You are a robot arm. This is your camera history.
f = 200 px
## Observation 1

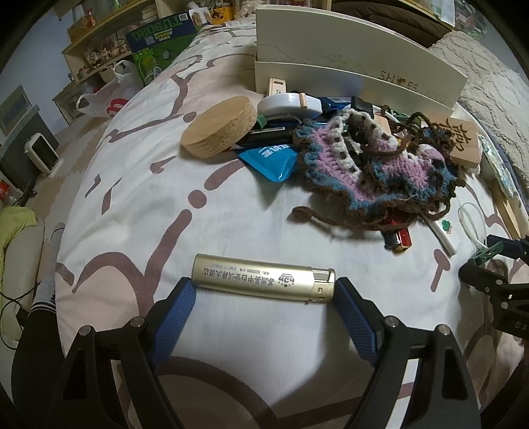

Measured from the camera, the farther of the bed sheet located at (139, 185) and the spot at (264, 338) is the bed sheet located at (139, 185).
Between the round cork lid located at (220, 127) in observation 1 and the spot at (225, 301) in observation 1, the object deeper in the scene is the round cork lid located at (220, 127) in observation 1.
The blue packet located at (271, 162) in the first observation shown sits 14 centimeters from the camera.
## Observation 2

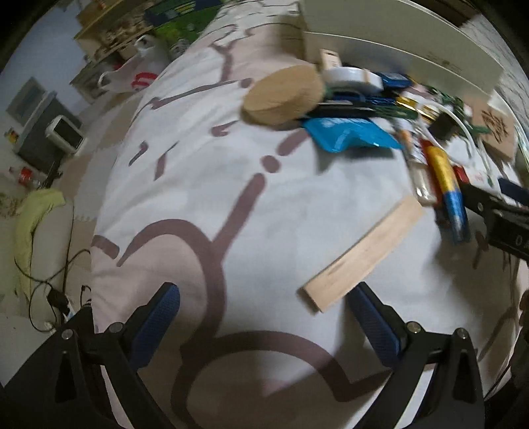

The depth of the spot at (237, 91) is 16 centimeters.
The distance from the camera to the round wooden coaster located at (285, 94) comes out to 12 centimeters.
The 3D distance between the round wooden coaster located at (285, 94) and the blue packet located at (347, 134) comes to 5 centimeters.
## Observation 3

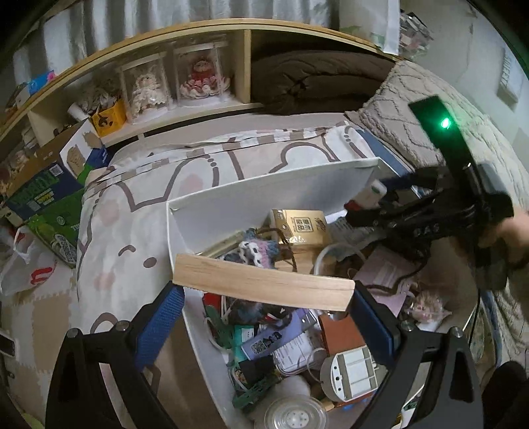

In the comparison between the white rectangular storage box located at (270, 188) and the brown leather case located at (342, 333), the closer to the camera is the brown leather case.
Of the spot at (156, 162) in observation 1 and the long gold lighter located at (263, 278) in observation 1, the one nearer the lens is the long gold lighter located at (263, 278) in observation 1.
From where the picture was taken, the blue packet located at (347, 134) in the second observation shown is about 12 centimeters away.
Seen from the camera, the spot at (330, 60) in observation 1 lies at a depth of 16 centimeters.
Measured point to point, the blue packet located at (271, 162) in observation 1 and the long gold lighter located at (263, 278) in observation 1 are 8 centimeters apart.
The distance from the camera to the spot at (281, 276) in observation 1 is 11 centimeters.
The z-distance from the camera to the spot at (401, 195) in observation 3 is 23 centimeters.
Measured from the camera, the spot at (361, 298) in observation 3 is 9 centimeters away.
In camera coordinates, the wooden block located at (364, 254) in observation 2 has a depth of 11 centimeters.
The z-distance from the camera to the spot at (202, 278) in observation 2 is 11 centimeters.
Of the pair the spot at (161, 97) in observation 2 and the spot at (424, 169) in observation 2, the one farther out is the spot at (161, 97) in observation 2.
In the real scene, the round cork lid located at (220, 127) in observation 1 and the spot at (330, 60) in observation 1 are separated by 16 centimeters, point to point.
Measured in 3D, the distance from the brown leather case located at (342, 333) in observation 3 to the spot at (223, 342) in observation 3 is 12 centimeters.
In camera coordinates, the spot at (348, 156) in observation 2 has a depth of 13 centimeters.
